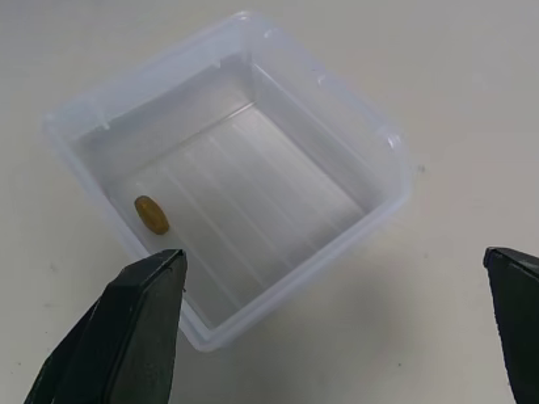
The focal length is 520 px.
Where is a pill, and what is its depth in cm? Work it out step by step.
Location: (148, 210)
Edges: (136, 199), (166, 230)
Apparent size = √((166 − 136)² + (230 − 199)²) = 43 px
Physical size ≈ 1.9 cm
Distance = focal length × physical size ÷ apparent size = 520 × 1.9 ÷ 43 = 23.0 cm
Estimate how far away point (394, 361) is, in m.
0.198
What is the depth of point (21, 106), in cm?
27.4
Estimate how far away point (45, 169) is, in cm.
25.1
